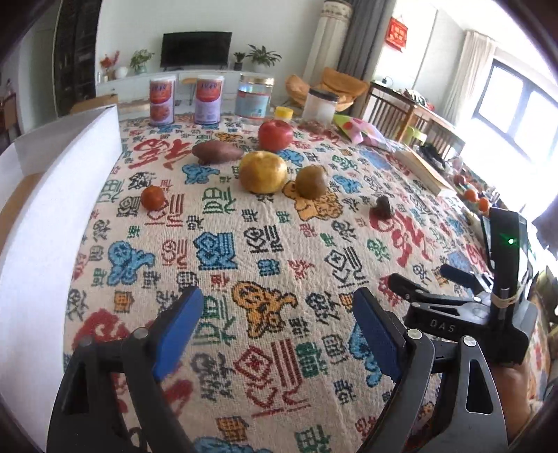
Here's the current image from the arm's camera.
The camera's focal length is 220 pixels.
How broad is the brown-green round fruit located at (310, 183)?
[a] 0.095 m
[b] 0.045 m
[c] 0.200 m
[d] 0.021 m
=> [b] 0.045 m
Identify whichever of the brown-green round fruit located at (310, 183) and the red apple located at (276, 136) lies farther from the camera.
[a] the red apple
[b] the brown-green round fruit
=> [a] the red apple
